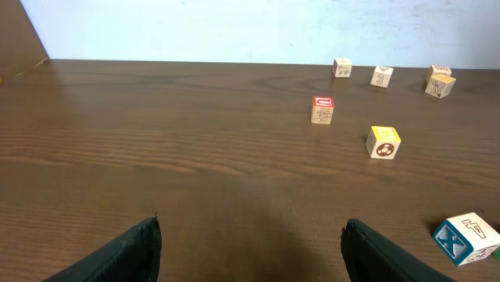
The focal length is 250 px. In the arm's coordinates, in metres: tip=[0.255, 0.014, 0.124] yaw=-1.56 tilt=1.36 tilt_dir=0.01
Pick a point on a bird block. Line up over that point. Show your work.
Bird block: pixel (467, 239)
Where the gripper would land: below the image
Gap right in the image ≈ 0.178 m
Gap up in the image ≈ 0.058 m
Image right, in the arm's axes = (cos(yaw), sin(yaw)) = (cos(-1.56), sin(-1.56)) = (0.011, -1.000)
Image up, in the arm's axes = (-sin(yaw), cos(yaw)) = (1.000, 0.011)
Move = gap right × image right + gap up × image up = 0.178 × (0.011, -1.000) + 0.058 × (1.000, 0.011) = (0.060, -0.177) m
New position = tip + move = (0.255, 0.014) + (0.060, -0.177) = (0.315, -0.163) m
Length of the move = √(0.060² + (-0.177)²) = 0.187 m
Lined up to begin with (within 0.02 m)? 0.187 ≥ 0.02, so no
